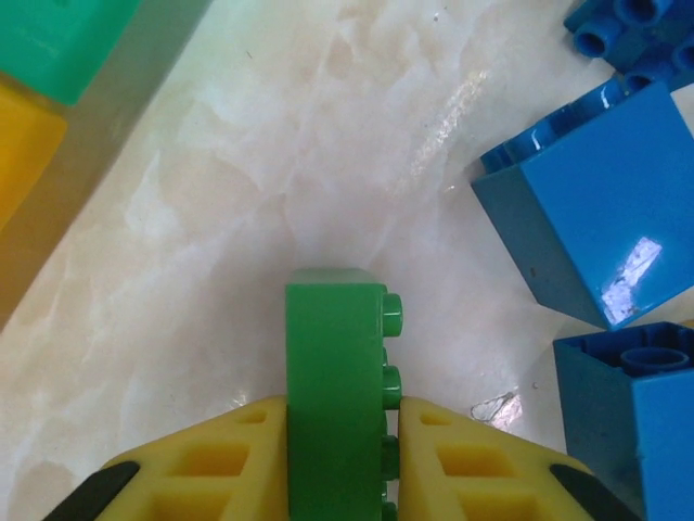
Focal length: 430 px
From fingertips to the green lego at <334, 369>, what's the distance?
~1.6 centimetres
